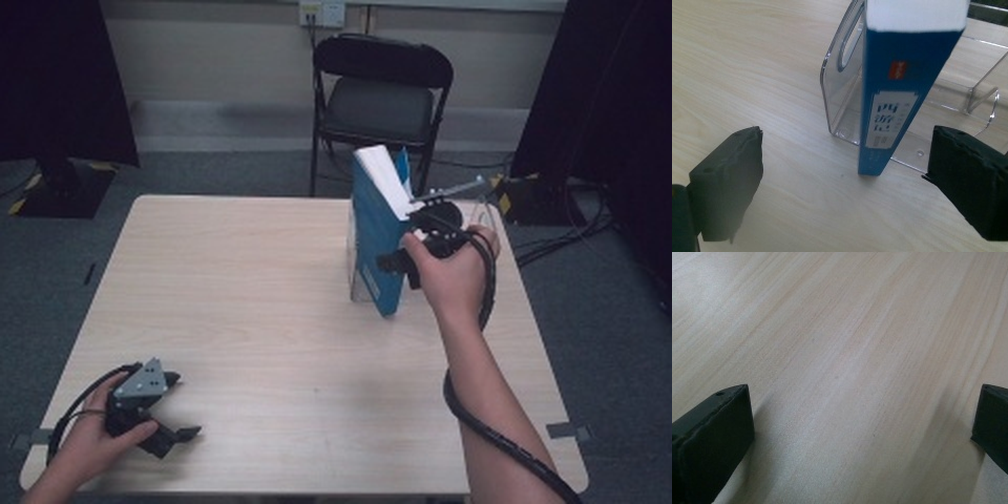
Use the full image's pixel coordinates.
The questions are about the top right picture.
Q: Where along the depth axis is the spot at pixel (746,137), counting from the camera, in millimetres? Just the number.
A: 84
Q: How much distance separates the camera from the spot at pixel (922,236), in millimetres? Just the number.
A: 264
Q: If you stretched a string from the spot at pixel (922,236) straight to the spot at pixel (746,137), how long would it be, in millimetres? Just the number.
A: 253
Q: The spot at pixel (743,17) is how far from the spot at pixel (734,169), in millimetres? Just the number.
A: 433
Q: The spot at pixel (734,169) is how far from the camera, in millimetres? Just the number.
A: 71
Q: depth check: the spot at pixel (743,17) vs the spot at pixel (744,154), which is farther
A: spot at pixel (743,17)
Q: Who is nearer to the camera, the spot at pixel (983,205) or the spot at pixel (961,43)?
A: spot at pixel (983,205)
